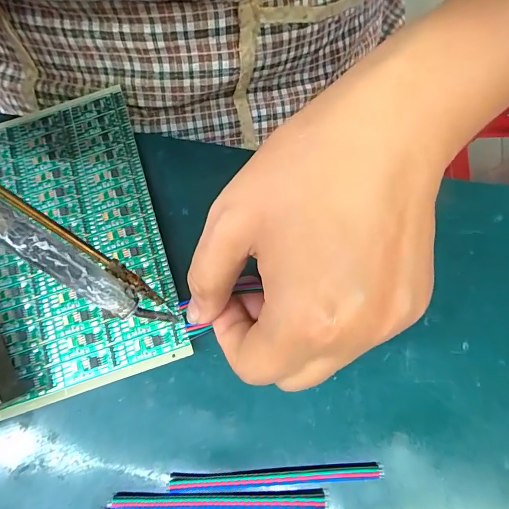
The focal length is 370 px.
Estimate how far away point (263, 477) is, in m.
0.17
